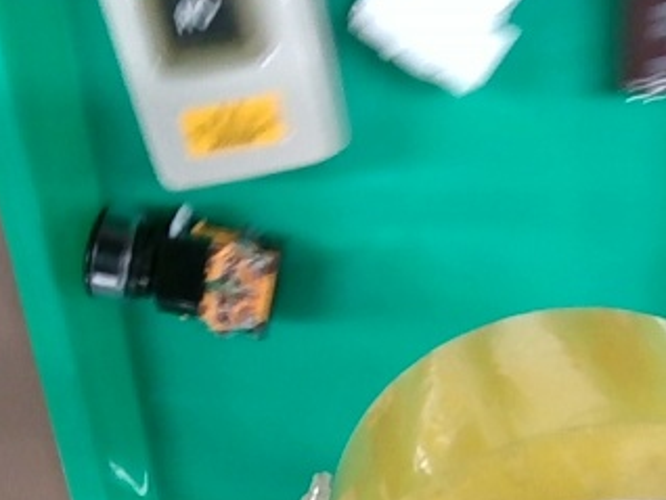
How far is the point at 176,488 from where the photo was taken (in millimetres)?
353

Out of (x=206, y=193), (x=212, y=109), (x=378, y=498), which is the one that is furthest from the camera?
(x=206, y=193)

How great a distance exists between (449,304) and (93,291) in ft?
0.434

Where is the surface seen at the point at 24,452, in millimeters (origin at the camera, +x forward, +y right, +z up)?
(355, -133, -88)

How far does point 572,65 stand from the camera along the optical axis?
0.947 ft

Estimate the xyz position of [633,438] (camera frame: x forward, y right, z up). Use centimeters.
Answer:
(11.6, 4.5, -2.8)

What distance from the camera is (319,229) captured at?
1.029ft

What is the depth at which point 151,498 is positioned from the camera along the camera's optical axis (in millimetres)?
354

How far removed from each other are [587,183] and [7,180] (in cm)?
20.4

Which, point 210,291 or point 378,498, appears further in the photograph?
point 210,291

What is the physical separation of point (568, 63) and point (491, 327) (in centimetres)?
16.1

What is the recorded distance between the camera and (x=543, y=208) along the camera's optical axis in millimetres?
304

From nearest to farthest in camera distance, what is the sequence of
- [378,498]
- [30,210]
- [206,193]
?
1. [378,498]
2. [30,210]
3. [206,193]

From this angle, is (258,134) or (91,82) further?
(91,82)

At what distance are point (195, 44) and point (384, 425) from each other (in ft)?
0.466

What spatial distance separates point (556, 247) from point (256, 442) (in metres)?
0.149

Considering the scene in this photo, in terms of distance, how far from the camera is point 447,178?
30.4 centimetres

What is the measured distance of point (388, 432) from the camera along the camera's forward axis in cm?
14.9

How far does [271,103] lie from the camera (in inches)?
9.98

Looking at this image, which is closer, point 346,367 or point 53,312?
point 53,312

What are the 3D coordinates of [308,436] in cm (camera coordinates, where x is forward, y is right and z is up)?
(34.1, -1.0, -7.9)

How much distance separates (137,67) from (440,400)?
15.5 cm

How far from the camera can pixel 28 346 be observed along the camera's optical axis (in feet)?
1.115
